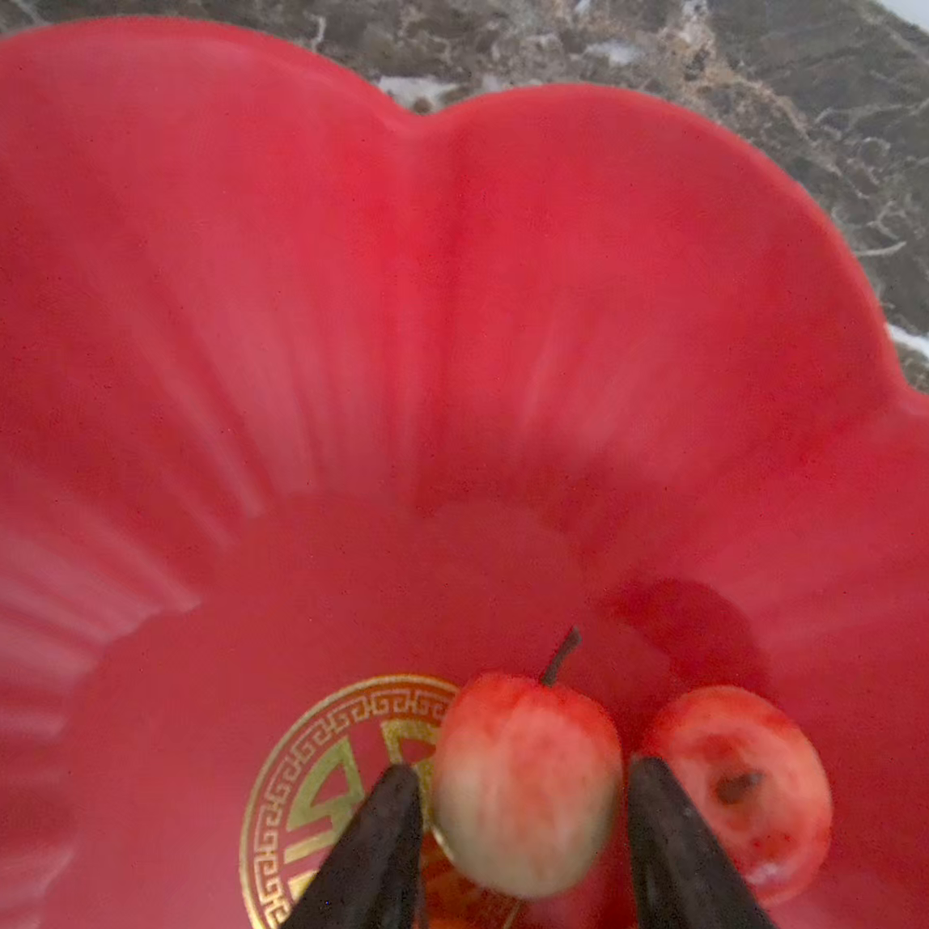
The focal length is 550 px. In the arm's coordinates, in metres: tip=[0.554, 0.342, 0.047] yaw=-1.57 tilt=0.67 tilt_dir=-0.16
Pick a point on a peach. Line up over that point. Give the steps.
Peach: pixel (517, 812)
Where the gripper would land: (527, 793)
Gap right in the picture ≈ -0.002 m
Gap up in the picture ≈ 0.001 m
Picture right, in the arm's axes = (cos(yaw), sin(yaw)) = (cos(-1.57), sin(-1.57)) = (0.001, -1.000)
Picture up, in the arm's axes = (-sin(yaw), cos(yaw)) = (1.000, 0.001)
Move = gap right · picture right + gap up · picture up = -0.002 · (0.001, -1.000) + 0.001 · (1.000, 0.001) = (0.001, 0.002) m
Goal = tip + move = (0.554, 0.342) + (0.001, 0.002) = (0.555, 0.344) m
Length of the move = √(0.001² + 0.002²) = 0.002 m
Lined up before moving (within 0.02 m)? 0.002 < 0.02, so yes
